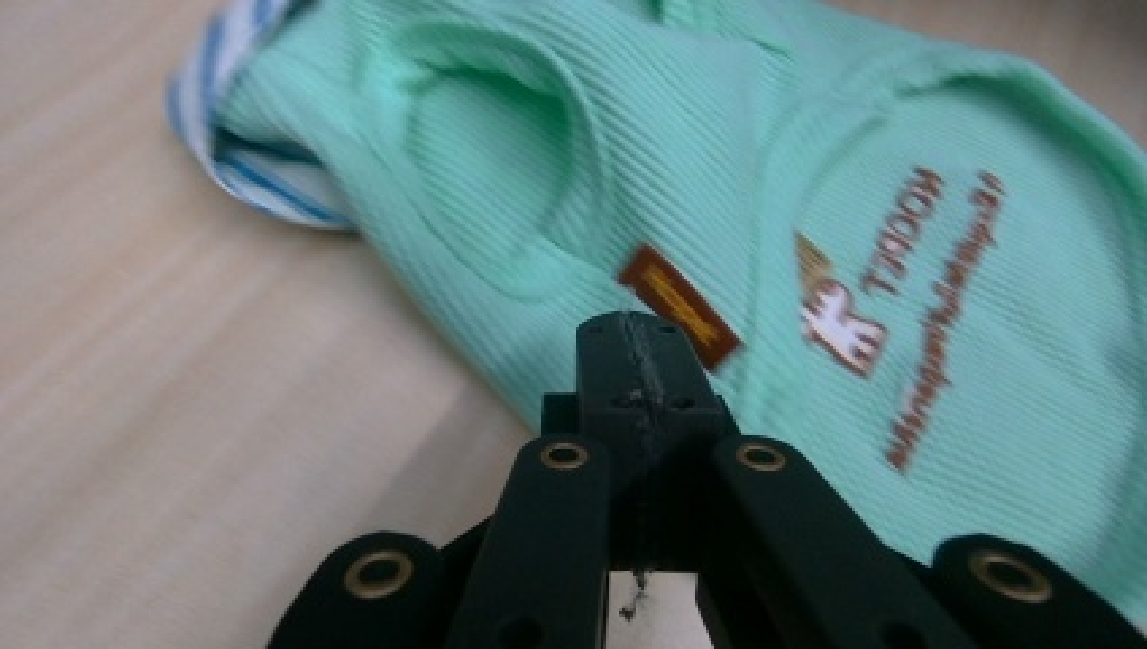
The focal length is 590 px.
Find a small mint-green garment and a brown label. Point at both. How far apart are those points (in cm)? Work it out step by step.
Small mint-green garment: at (877, 185), depth ≈ 16.7 cm
Brown label: at (658, 282), depth ≈ 13.1 cm
Difference across the image ≈ 7.5 cm
Depth difference = 16.7 − 13.1 = 3.6 cm
Distance = √(difference across the image² + depth difference²) = √(7.5² + 3.6²) = 8.3 cm
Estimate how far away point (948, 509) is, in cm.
13.4
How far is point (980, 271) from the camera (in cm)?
16.0
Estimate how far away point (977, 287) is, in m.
0.16
